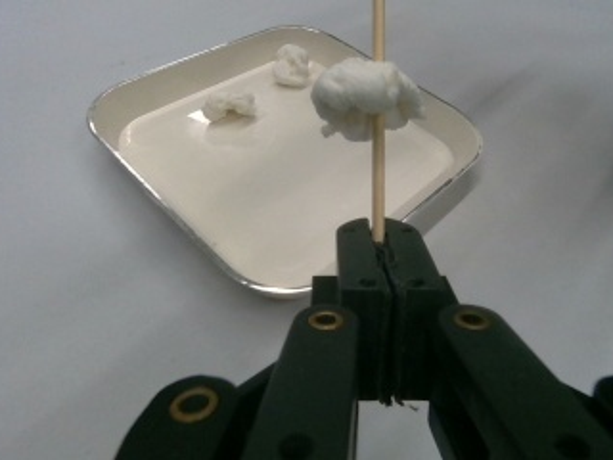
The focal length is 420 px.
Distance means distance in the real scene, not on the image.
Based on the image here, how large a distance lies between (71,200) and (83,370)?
3.14 inches

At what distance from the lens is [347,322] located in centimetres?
6.8

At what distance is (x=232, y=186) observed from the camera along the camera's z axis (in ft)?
0.641

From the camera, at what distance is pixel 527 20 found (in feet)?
1.103

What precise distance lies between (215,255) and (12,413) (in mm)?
77

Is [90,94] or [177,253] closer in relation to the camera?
[177,253]

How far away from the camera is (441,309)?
68mm

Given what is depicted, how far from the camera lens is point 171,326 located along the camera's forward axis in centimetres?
15.4

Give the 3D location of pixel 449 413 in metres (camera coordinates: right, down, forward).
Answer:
(0.023, 0.029, 0.064)

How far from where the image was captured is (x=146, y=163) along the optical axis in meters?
0.201

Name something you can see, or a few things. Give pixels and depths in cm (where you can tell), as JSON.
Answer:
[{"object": "tray", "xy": [163, 206], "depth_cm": 16.6}, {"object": "skewer", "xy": [378, 119]}]

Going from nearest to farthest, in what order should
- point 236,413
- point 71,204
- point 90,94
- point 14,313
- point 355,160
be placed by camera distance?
point 236,413 → point 14,313 → point 71,204 → point 355,160 → point 90,94

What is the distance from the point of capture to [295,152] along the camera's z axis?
21.3cm

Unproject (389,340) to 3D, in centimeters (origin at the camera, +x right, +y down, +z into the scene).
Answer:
(1.6, 2.0, 7.6)

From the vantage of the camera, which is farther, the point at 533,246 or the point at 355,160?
the point at 355,160

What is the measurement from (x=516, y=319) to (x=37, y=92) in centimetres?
26.3

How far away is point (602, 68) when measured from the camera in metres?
0.296

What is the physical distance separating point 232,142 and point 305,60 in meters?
0.077
